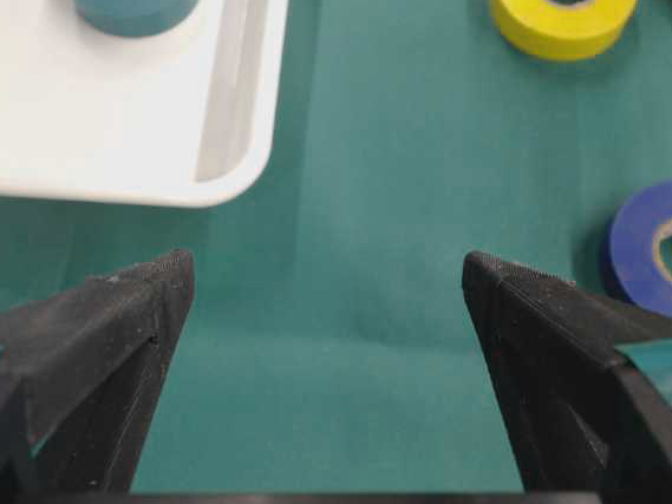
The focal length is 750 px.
Query: depth from camera for point <361, 482>
Use centimeters. Reply in plain English.
Result: The distance from the camera to point <361, 482> comes out to 32.2 cm.
Query: From the camera's point of view, is point <501, 138> or point <665, 414> farther away? Reply in plain English.
Result: Comparing point <501, 138> and point <665, 414>, the more distant object is point <501, 138>.
Query: Can you tell how far point <124, 71> is from the camera (centimeters)? Reply in plain English.
Result: From the viewpoint of this photo, point <124, 71> is 38.8 cm away.
